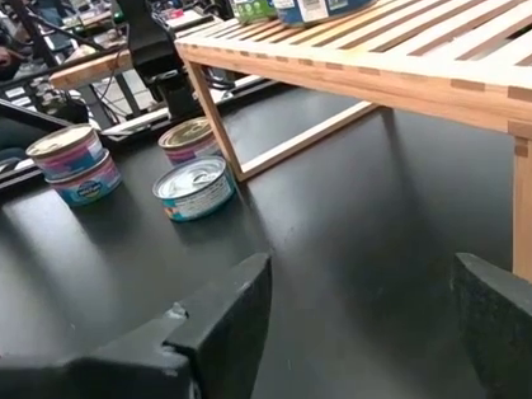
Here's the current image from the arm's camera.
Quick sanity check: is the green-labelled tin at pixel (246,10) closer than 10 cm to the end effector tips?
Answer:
No
